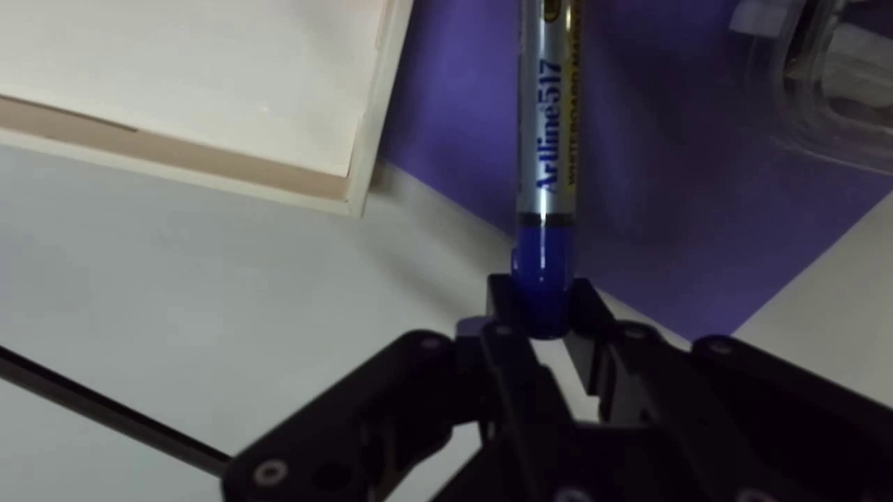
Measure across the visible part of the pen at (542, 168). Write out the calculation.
Actual span ≈ 1.7 cm
Endpoints: (518, 168), (576, 169)
Span in pixels = √((576 − 518)² + (169 − 168)²) = 58 px
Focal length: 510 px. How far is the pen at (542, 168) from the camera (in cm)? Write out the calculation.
Distance = focal length × actual span / span in pixels = 510 × 1.7 / 58 = 14.9 cm
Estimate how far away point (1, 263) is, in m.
0.221
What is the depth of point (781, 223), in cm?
25.6
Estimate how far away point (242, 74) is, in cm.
19.1
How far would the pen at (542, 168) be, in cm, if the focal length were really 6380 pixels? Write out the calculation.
Distance = focal length × actual span / span in pixels = 6380 × 1.7 / 58 = 187.0 cm
